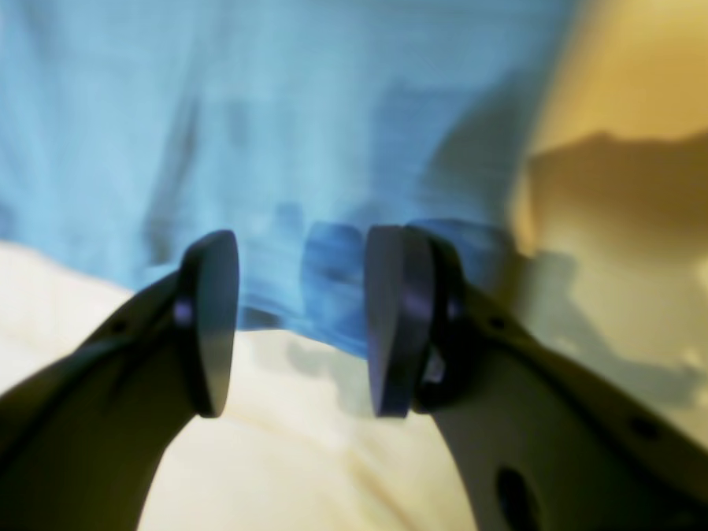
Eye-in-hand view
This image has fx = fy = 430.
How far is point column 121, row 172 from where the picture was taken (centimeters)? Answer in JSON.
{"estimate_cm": 18.8}
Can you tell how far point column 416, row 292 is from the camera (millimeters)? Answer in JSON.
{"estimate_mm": 83}
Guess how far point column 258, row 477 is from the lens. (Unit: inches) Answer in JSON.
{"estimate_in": 8.0}
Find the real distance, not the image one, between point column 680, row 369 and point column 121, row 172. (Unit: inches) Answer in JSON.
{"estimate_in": 8.8}
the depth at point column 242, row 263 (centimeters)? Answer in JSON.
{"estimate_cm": 17.6}
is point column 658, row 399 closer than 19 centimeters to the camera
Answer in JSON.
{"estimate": true}
